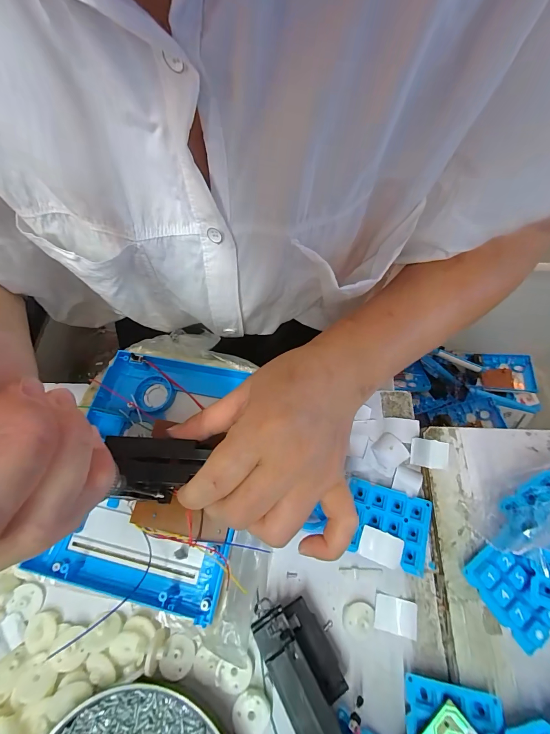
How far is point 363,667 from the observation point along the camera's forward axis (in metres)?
0.211

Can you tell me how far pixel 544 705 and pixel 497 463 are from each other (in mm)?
138

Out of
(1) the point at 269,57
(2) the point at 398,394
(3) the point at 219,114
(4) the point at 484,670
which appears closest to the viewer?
(1) the point at 269,57

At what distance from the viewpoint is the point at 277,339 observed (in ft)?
1.187

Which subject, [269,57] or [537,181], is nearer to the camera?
[269,57]

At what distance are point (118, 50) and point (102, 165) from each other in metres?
0.055

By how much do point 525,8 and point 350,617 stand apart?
337mm

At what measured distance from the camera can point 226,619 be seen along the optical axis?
0.198 m

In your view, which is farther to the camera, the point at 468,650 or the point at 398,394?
the point at 398,394

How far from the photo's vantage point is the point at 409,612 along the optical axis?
0.708 ft

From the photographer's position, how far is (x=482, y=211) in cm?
20.6

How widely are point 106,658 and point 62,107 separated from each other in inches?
12.89

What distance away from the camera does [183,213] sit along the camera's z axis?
0.213 metres

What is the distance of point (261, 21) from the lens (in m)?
0.143

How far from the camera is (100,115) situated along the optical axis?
0.176 m

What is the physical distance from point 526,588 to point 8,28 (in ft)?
1.347

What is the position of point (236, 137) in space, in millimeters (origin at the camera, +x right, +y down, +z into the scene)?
(-22, -129, 182)

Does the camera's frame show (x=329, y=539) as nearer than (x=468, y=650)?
Yes

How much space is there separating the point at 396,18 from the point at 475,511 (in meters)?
0.283

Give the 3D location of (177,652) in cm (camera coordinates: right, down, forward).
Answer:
(-6.5, 19.0, 21.6)

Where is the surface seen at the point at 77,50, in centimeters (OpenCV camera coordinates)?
(-9.3, -14.9, 15.3)

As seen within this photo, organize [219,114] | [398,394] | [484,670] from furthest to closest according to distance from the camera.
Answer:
[398,394] > [484,670] > [219,114]

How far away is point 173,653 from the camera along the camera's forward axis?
0.216m
